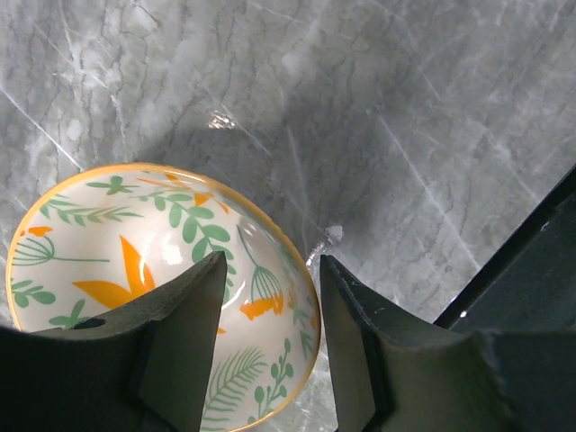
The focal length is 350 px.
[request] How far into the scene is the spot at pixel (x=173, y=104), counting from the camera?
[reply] 159 mm
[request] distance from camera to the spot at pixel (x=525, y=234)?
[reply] 168 mm
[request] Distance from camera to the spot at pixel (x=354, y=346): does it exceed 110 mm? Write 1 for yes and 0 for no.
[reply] 0
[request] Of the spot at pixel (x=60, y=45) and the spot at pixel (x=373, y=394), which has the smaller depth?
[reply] The spot at pixel (x=373, y=394)
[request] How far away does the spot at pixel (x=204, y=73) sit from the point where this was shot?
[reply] 153 mm
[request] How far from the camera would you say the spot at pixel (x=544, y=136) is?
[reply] 152 mm
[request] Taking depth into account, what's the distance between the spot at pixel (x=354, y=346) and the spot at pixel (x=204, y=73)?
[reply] 129 mm
